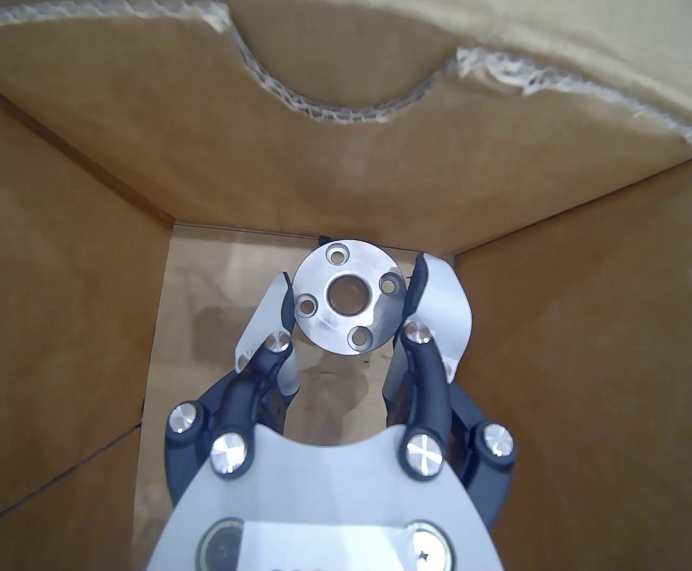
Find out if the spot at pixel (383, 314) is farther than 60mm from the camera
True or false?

True

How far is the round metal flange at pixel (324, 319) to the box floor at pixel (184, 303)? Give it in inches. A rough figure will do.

5in

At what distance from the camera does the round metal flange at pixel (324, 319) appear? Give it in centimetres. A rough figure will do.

11cm

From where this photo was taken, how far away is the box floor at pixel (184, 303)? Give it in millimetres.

185mm

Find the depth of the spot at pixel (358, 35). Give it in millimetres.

54mm

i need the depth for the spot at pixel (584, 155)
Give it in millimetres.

75mm

